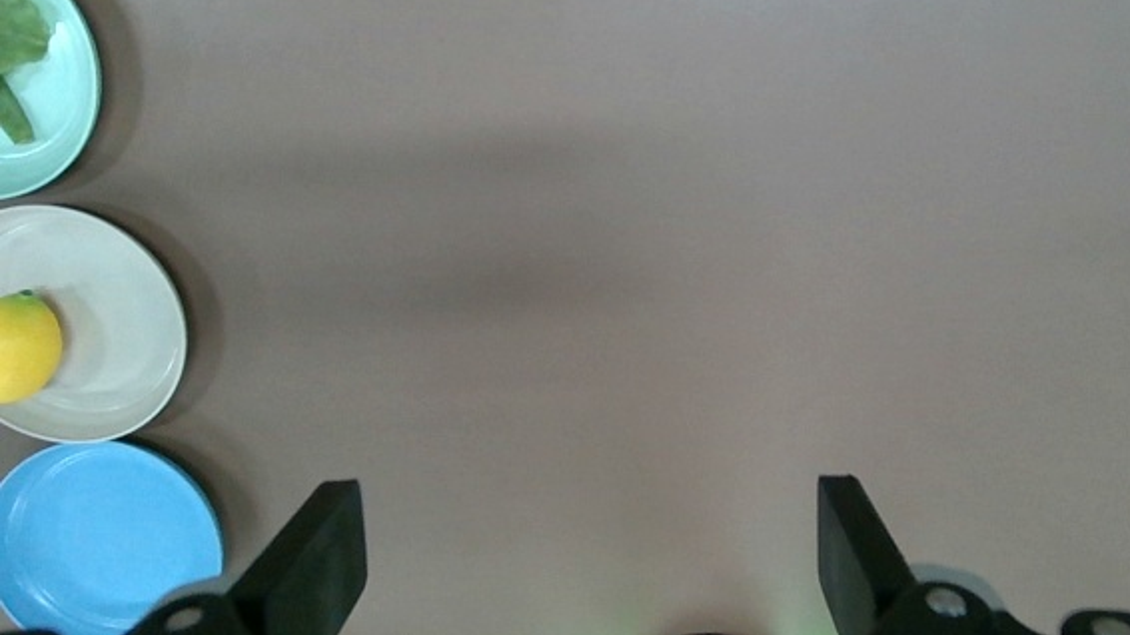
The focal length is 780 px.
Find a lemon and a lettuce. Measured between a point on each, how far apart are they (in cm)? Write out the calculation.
Lemon: pixel (26, 346), depth ≈ 56.6 cm
Lettuce: pixel (18, 52), depth ≈ 56.1 cm
Offset in the image plane ≈ 21.6 cm
Depth offset = 56.6 − 56.1 = 0.5 cm
Total distance = √(offset in the image plane² + depth offset²) = √(21.6² + 0.5²) = 21.6 cm
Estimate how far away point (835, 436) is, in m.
0.629
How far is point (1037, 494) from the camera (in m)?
0.637
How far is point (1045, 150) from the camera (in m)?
0.575
